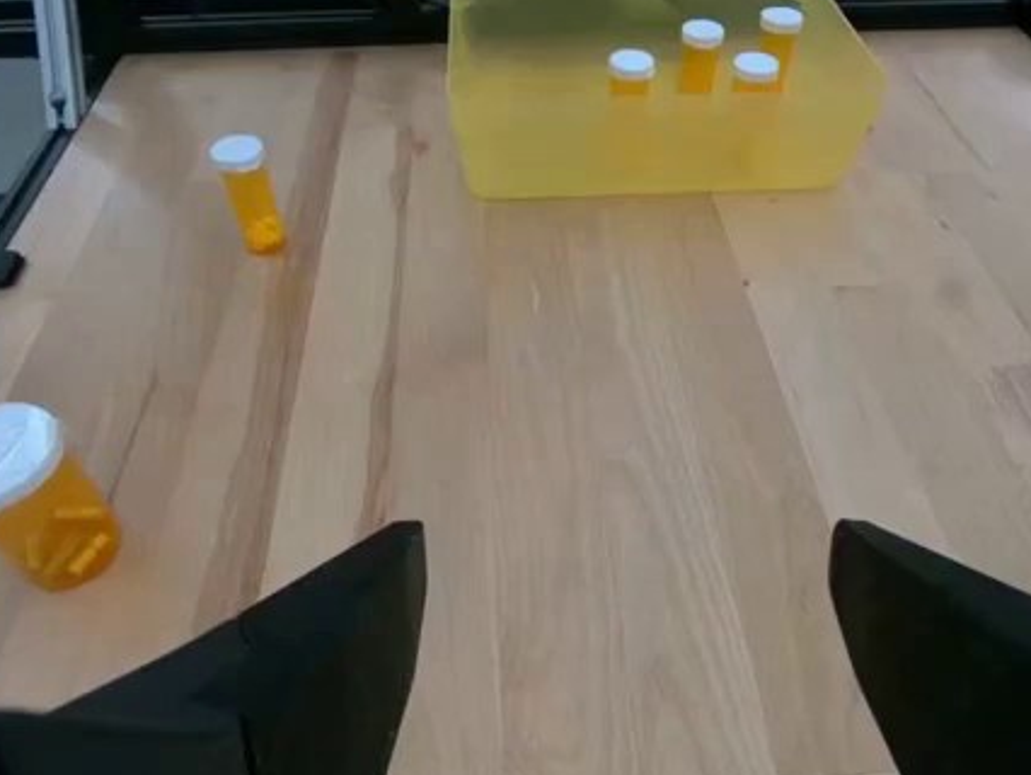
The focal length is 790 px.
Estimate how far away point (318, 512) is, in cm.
33.3
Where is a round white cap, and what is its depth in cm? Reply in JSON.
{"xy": [700, 32], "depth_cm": 48.7}
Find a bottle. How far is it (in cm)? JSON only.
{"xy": [238, 153], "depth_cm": 40.2}
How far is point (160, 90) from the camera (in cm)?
57.1
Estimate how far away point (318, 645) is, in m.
0.07
